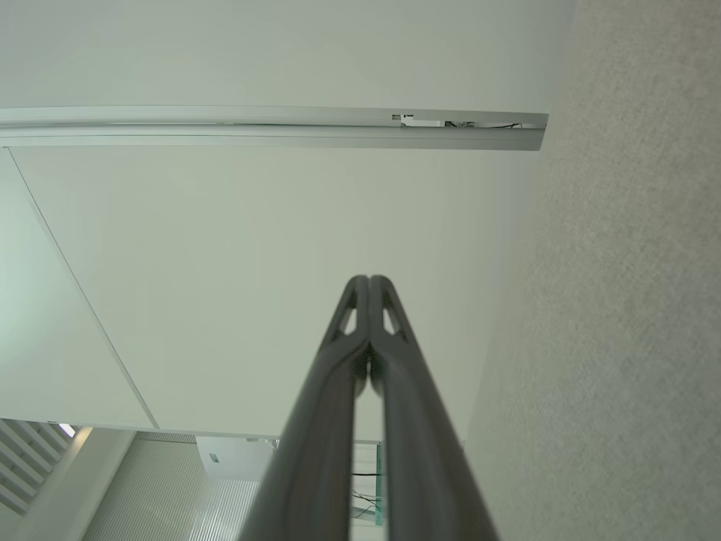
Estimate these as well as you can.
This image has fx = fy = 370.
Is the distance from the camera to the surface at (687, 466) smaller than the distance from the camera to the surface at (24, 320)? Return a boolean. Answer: true
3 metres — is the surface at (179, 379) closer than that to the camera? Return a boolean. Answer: true
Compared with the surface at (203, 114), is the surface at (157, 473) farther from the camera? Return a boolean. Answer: true
